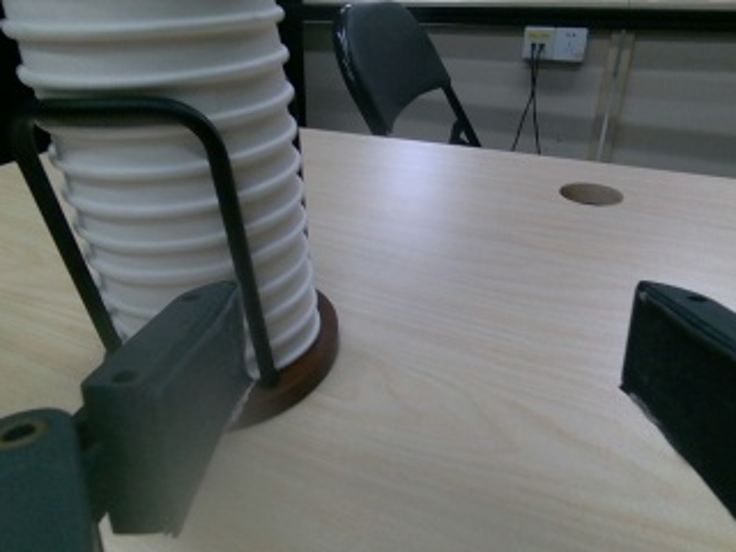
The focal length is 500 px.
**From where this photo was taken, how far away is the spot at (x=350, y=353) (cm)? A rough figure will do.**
24

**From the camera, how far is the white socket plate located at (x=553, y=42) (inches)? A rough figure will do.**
55

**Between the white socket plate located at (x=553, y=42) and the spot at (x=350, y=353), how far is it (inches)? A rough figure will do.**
58

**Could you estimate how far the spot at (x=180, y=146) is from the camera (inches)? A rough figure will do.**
6

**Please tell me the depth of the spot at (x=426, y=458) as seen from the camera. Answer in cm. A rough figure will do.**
19

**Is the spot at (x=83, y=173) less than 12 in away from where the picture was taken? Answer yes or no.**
yes

